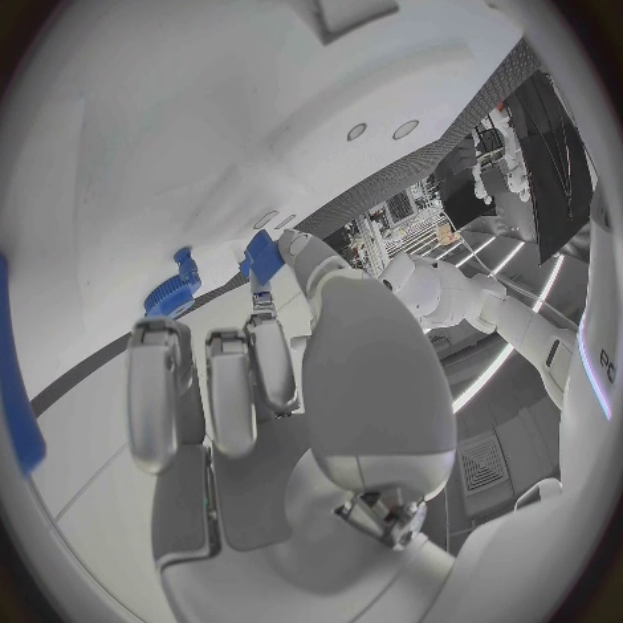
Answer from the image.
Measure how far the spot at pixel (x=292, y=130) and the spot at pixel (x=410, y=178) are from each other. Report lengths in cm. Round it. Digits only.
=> 44
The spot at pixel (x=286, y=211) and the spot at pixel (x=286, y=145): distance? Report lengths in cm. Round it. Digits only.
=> 9
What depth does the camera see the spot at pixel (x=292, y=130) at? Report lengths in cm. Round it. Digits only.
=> 7
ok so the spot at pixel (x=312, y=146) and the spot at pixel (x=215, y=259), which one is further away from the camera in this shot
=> spot at pixel (x=215, y=259)
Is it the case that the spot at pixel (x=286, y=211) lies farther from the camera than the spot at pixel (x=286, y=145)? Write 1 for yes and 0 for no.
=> 1
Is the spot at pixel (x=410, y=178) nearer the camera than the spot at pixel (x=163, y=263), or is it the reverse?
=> spot at pixel (x=163, y=263)
